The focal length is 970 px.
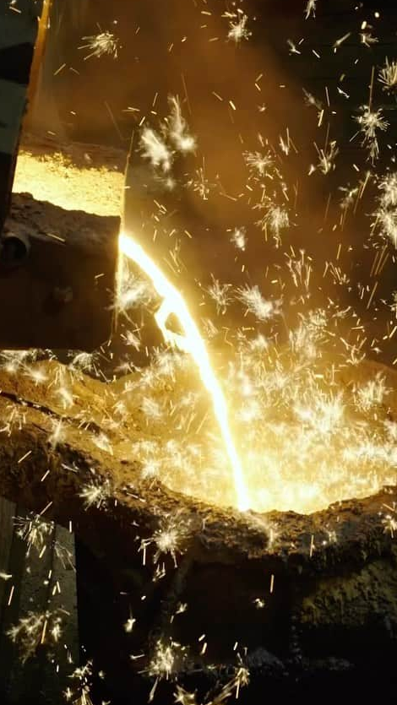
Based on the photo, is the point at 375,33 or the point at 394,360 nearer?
the point at 394,360

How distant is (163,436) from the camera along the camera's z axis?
3.06 m

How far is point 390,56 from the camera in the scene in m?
6.80

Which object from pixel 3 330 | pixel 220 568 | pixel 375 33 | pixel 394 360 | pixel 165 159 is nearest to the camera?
pixel 3 330

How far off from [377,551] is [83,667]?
107 centimetres

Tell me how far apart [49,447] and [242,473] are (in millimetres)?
819

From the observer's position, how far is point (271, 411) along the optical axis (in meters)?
3.19

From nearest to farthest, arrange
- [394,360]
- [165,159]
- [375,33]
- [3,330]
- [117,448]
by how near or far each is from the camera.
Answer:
[3,330] → [117,448] → [394,360] → [165,159] → [375,33]

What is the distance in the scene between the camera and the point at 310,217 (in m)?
5.24

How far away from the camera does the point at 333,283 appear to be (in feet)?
15.7

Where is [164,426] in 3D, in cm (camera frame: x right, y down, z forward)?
(-11, 23, 306)

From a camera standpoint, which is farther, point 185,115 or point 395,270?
point 185,115

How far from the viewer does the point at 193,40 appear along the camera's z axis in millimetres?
6923

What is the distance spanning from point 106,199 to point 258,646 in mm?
1120

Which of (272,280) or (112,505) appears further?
(272,280)

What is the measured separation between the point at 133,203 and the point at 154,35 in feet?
7.50

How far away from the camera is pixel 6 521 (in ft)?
11.2

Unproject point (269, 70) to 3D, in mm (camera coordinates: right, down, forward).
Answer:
(483, -1934, 6584)

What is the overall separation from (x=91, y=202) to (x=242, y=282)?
2.65 m

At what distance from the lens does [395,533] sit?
2403 mm

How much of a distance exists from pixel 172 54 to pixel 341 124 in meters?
1.46

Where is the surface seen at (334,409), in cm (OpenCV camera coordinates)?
(42, 18, 303)

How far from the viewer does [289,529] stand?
2.35 metres
